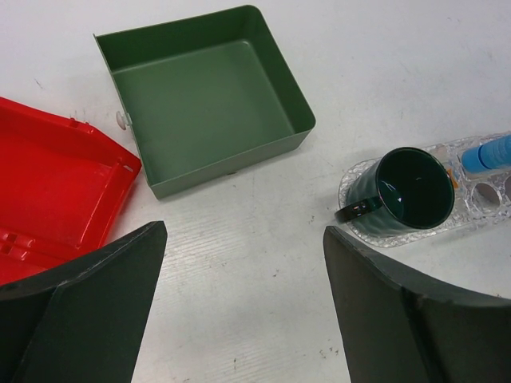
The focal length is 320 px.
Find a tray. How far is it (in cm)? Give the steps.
Position in the image: (215, 105)
Opposite edges: (184, 20), (238, 169)
Apparent span = √((238 - 184)² + (169 - 20)²) = 158 px
Real span ≈ 19.0 cm
Distance = focal length × real span / apparent span = 320 × 19.0 / 158 = 38.5 cm
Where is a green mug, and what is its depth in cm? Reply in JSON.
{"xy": [403, 195], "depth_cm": 39.0}
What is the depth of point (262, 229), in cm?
37.2
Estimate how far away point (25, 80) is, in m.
0.373
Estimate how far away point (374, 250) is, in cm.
10.5
